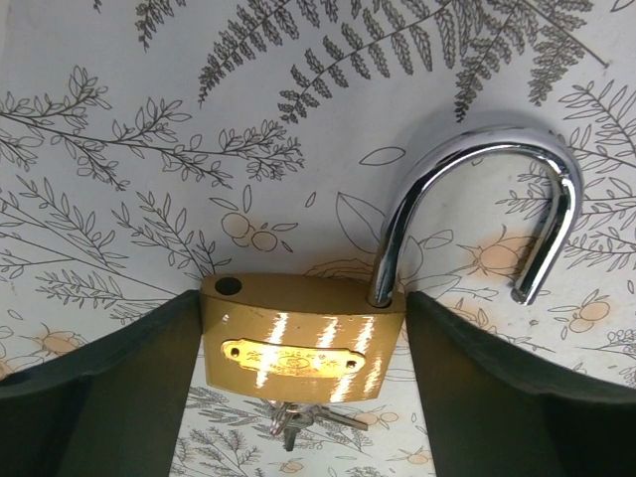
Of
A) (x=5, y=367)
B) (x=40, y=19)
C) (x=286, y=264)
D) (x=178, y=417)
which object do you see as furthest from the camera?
(x=5, y=367)

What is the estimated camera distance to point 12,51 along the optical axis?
0.104 meters

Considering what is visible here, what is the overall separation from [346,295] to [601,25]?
0.097 meters

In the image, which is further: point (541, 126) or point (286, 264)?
point (286, 264)

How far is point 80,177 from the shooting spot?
0.125 m

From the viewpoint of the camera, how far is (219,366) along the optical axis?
0.148 m

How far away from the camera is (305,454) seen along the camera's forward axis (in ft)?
0.727

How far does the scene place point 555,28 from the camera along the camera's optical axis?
99 millimetres

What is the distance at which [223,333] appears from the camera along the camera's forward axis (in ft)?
0.462

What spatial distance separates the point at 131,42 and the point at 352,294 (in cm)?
9.5

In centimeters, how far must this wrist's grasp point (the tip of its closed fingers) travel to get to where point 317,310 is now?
1.6

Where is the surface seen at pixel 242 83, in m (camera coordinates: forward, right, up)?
(0.108, -0.019, 0.039)

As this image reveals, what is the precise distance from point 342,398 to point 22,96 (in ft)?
0.445

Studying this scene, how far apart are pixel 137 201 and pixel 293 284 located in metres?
0.055

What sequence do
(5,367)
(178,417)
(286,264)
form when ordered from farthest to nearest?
(5,367)
(286,264)
(178,417)

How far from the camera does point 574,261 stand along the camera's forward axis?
0.462 feet

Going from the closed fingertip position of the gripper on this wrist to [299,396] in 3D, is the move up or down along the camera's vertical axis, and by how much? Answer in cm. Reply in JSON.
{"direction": "down", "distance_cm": 3.6}

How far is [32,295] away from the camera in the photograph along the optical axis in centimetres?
15.5

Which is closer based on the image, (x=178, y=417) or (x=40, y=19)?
(x=40, y=19)

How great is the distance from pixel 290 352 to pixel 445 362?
0.055 meters

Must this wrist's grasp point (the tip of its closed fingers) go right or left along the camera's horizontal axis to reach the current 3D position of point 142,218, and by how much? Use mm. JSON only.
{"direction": "left", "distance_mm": 50}

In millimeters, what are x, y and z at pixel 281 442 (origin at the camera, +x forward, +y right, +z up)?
(215, -19, -104)

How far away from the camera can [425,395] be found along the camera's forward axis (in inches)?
4.81

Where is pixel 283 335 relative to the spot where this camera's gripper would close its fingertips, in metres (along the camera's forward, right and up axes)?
(-0.012, -0.006, -0.011)

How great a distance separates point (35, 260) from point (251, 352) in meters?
0.081

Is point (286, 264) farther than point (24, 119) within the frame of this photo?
Yes

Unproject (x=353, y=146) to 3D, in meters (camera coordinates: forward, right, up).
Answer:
(0.118, 0.010, 0.025)
